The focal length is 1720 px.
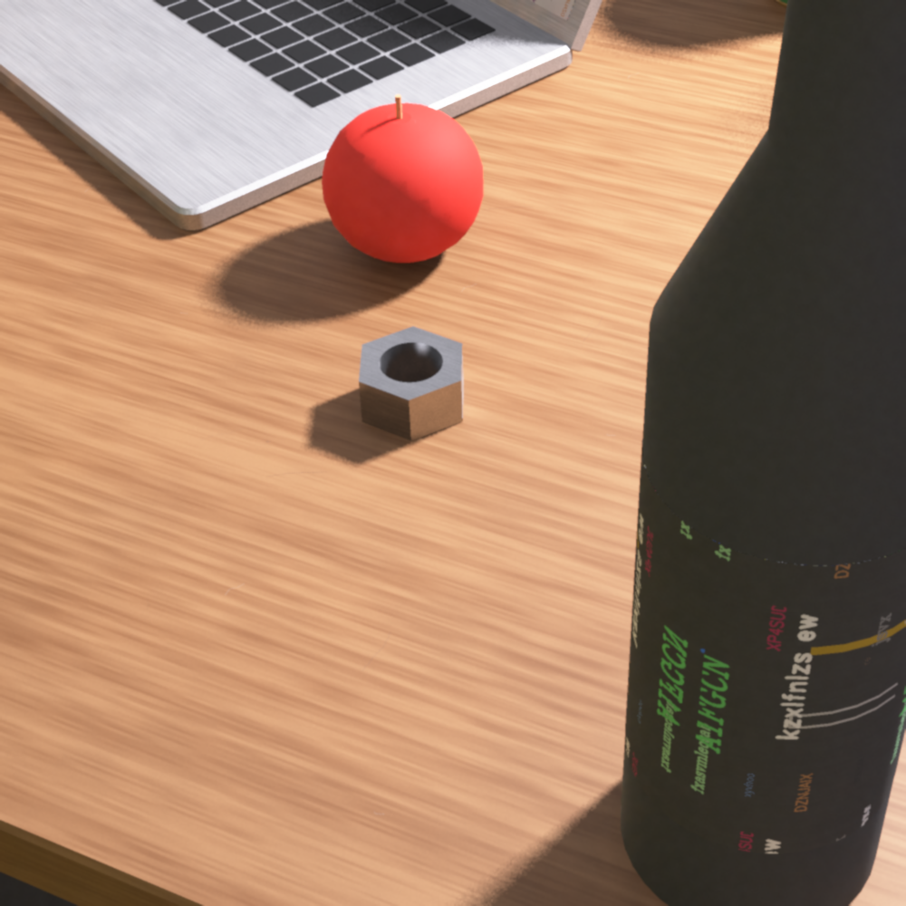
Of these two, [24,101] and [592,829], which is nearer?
[592,829]

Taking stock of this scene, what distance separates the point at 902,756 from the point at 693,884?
0.09m

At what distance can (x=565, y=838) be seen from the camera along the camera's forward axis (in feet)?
1.69

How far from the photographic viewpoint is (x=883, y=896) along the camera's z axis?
0.50 m

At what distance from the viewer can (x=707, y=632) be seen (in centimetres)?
41.4

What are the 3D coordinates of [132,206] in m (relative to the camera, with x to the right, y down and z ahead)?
(-0.144, -0.111, 0.772)

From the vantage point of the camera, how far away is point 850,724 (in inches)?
16.84

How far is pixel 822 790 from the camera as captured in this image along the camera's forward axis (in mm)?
444

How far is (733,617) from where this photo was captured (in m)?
0.41

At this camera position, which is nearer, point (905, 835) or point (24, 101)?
point (905, 835)

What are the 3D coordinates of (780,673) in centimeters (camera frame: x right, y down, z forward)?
(7.8, 5.3, 41.2)

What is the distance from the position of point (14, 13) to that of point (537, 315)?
36.1 cm

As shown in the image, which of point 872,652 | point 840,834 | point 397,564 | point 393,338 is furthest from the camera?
point 393,338

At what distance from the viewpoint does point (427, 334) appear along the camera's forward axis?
663 millimetres

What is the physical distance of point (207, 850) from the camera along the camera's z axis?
0.51m

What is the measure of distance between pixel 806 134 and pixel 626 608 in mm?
266

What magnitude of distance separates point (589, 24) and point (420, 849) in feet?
1.55
